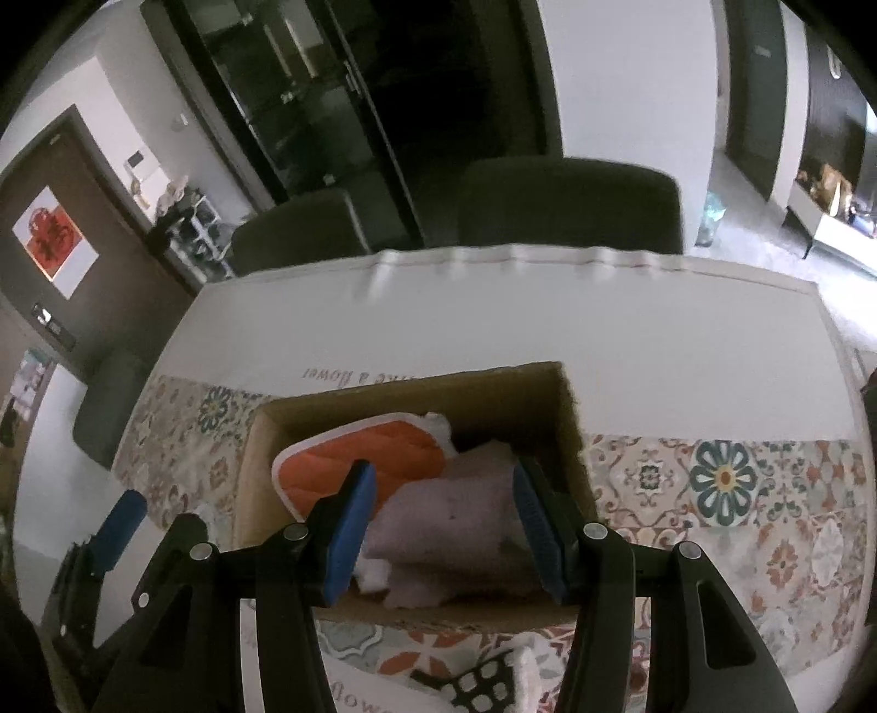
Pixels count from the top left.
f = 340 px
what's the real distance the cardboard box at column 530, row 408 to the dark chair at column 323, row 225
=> 57.3 centimeters
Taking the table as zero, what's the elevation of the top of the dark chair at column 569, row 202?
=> 10.2 centimeters
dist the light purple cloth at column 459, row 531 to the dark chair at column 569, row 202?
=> 47.6 centimeters
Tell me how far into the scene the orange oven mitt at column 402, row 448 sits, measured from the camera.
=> 26.2 centimeters
